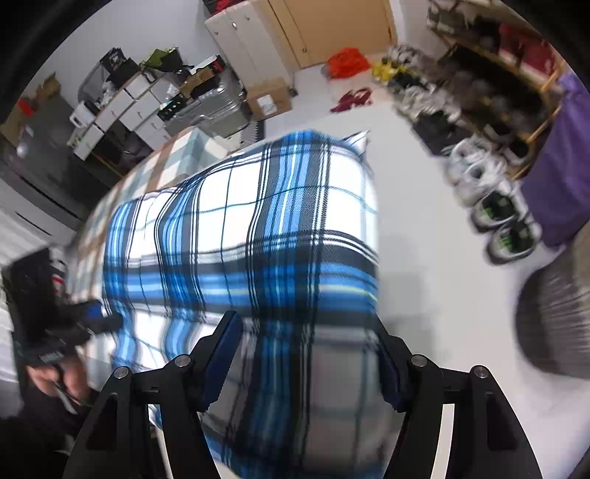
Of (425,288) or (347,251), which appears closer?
(347,251)

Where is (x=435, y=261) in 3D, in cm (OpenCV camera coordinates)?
(12.2, 0.6, 18.3)

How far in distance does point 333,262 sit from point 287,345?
39 mm

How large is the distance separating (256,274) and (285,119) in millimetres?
1215

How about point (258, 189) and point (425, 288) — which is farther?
point (425, 288)

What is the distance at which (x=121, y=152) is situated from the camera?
1.377m

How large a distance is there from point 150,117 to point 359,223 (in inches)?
67.24

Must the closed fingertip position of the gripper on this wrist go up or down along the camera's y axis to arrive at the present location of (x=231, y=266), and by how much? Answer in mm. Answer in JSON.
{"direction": "up", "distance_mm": 31}

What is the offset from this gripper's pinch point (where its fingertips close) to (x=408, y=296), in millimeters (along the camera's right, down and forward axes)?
(91, -1, 51)

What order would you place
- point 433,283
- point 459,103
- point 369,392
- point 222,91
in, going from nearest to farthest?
1. point 369,392
2. point 433,283
3. point 459,103
4. point 222,91

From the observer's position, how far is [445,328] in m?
0.158

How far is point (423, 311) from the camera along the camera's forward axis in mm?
171

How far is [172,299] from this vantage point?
12.0 centimetres

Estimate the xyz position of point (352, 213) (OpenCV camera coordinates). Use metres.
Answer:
(0.020, -0.017, 0.087)

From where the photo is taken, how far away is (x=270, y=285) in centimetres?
9.1

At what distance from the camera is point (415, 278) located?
0.604 feet

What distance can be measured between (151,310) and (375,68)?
1459mm

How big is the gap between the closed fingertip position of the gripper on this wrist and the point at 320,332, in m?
0.047

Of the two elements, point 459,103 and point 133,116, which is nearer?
point 459,103

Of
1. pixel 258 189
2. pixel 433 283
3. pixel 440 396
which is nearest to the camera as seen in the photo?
pixel 440 396

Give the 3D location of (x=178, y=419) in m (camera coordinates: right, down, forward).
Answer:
(-0.033, 0.044, 0.042)

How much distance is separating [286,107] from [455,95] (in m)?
0.914

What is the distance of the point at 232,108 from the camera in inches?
39.43

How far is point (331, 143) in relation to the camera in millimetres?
97

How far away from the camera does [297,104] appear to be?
110.4cm

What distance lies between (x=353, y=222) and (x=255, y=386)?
84 mm

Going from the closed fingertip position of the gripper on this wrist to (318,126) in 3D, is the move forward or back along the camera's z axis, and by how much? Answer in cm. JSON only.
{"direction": "forward", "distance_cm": 13.6}
